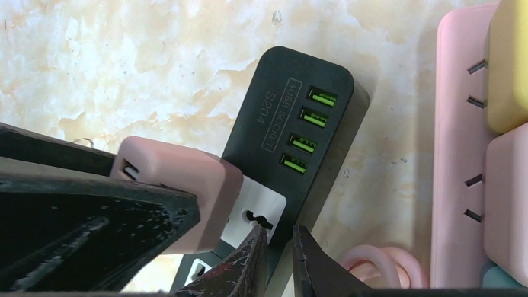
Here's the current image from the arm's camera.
Suppose the robot spins its wrist half a turn around the camera's viewing axis. Would the pink power strip located at (464, 137) then appear left or right of the black power strip located at (305, 106)?
a) left b) right

a

Pushing the pink charger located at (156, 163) from its left side in the image, would it travel toward the middle or the edge of the photo?
a) the middle b) the edge

a

Trading the positions of the black power strip located at (305, 106) and the pink power strip located at (464, 137), which of them, the black power strip located at (305, 106) or the pink power strip located at (464, 137), moves to the left?
a) the black power strip b) the pink power strip

b

Measured horizontally, which side edge of the photo is a longer distance from the pink charger: right or left?
a) right b) left

a

Which of the black power strip located at (305, 106) or the pink charger has the larger y coordinate if y increases upward in the image?
a) the pink charger b) the black power strip

b

